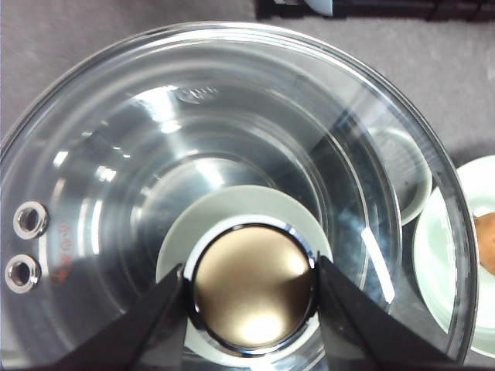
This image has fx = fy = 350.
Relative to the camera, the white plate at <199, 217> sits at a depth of one hundred forty millimetres.
